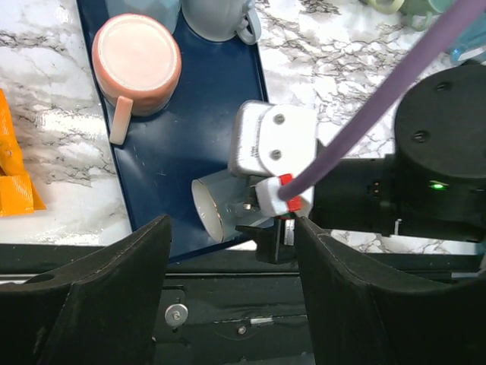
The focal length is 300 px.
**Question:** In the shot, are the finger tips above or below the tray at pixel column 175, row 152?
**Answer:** The finger tips appear below the tray at pixel column 175, row 152 in the shot.

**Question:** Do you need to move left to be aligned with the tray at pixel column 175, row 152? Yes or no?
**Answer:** yes

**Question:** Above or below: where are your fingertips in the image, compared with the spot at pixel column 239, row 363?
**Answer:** In the image, the fingertips are above the spot at pixel column 239, row 363.

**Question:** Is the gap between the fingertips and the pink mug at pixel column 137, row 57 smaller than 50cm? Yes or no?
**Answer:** yes

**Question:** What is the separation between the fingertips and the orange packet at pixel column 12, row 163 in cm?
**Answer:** About 27.4cm from the orange packet at pixel column 12, row 163.

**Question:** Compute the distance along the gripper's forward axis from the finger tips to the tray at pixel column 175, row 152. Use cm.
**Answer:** 19.9cm in the pointing direction.

